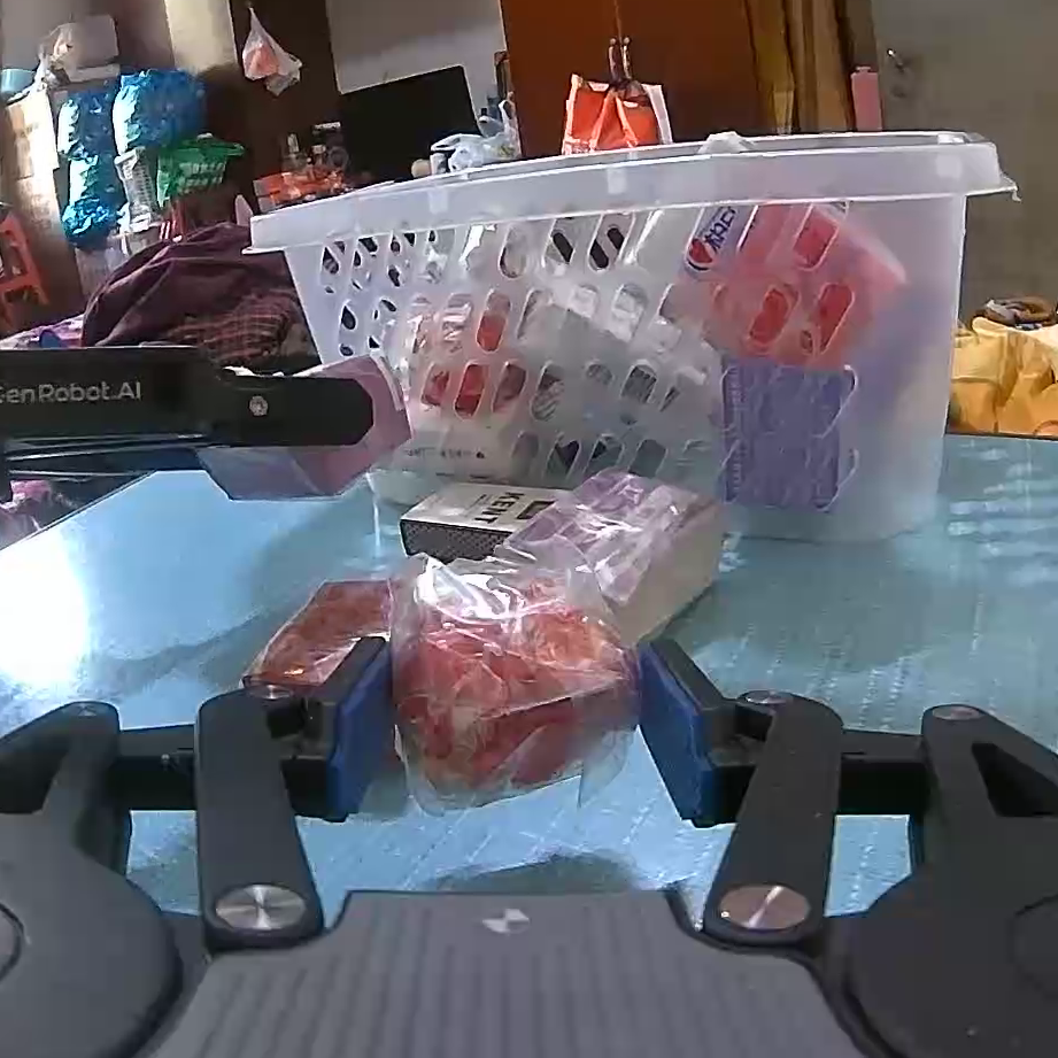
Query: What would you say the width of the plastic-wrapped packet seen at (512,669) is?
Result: That'd be about 0.035 meters.
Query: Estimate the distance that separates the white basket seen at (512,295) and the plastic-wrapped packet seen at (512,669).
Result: Around 0.193 meters, point to point.
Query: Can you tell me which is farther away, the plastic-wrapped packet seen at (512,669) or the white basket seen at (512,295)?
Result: The more distant is the white basket.
